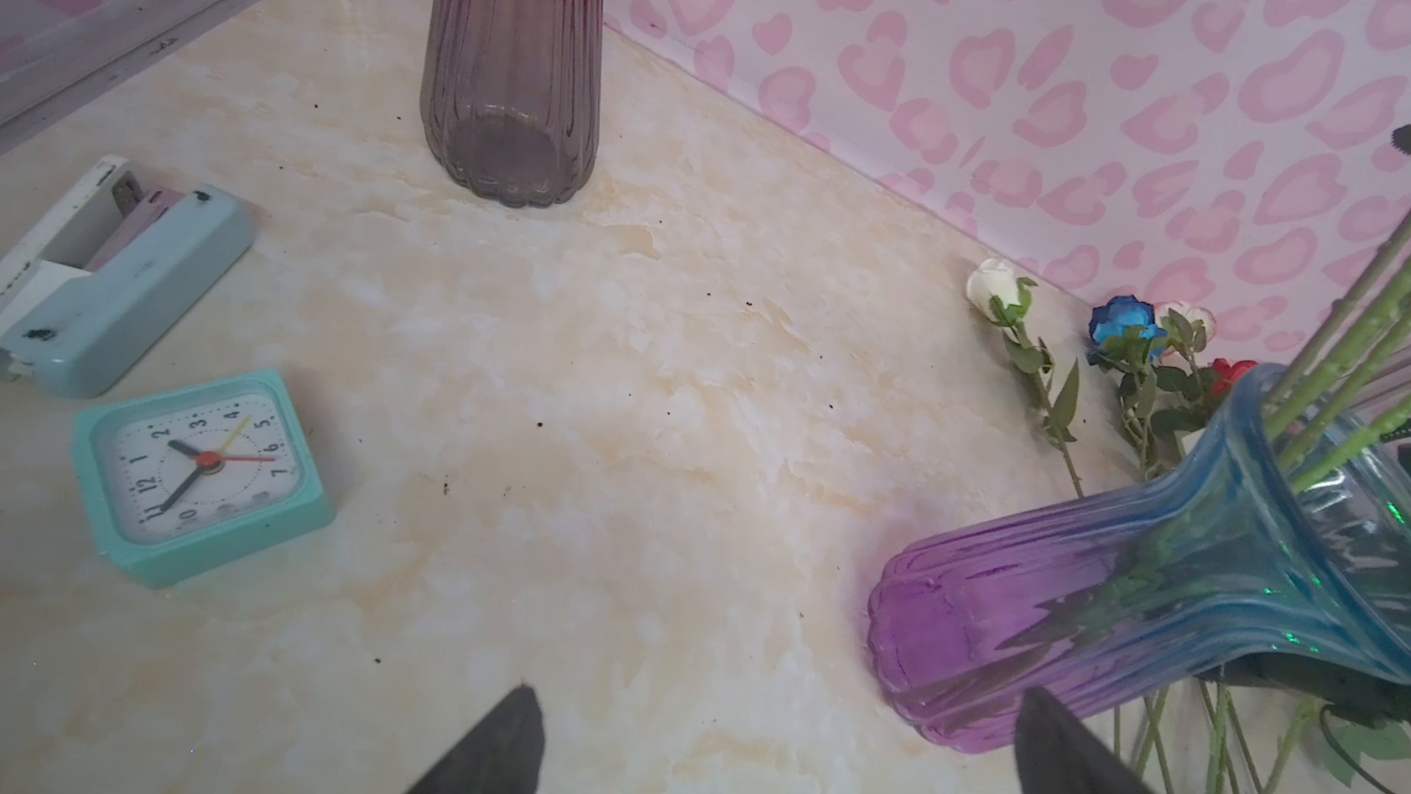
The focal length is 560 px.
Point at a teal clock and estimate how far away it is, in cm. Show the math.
Position in the image: (199, 477)
Endpoints: (165, 394), (228, 562)
Size in the image = √((228 - 165)² + (562 - 394)²) = 179 px
Physical size ≈ 6.5 cm
Distance = focal length × physical size / size in the image = 560 × 6.5 / 179 = 20.3 cm
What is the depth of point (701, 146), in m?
0.484
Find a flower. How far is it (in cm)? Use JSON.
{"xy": [992, 281], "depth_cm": 53.1}
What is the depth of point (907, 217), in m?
0.573
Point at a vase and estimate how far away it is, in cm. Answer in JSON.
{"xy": [518, 5], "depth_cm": 28.1}
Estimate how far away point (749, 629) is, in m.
0.300
